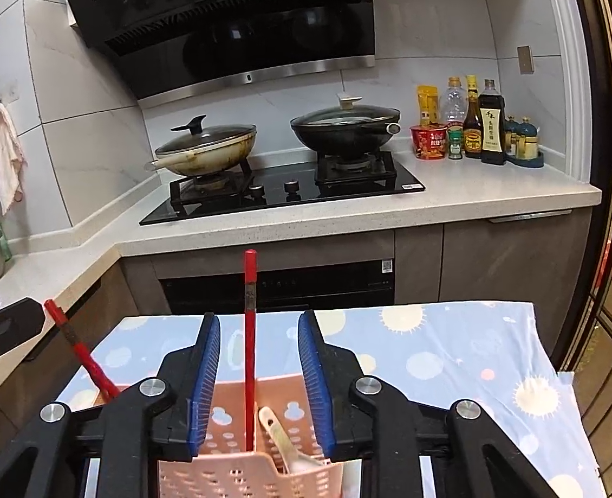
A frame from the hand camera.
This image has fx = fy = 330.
1. Range to the pale spoon located at column 284, row 440? Report lengths in cm.
24.1 cm or so.
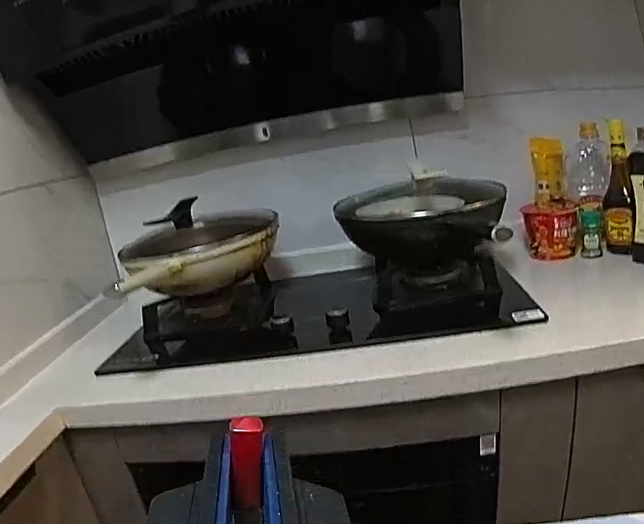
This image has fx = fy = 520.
2. Range to the spot at pixel column 490, row 125? Report lengths in cm.
115.5 cm or so.
